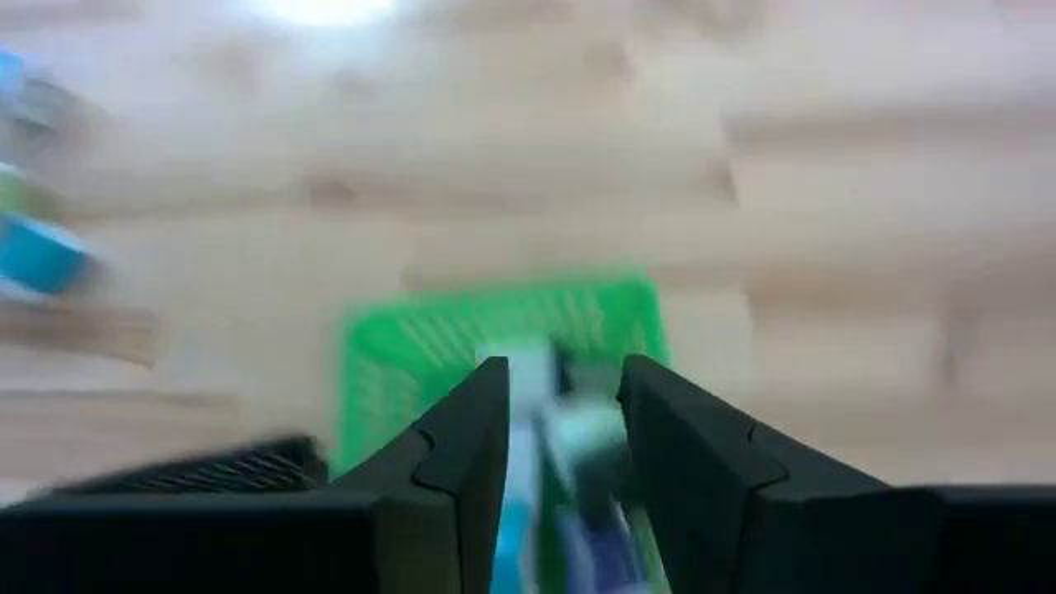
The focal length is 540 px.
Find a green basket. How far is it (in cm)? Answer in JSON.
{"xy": [408, 357], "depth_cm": 22.0}
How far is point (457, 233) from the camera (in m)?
0.262
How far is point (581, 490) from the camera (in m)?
0.170
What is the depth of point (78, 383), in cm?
27.1
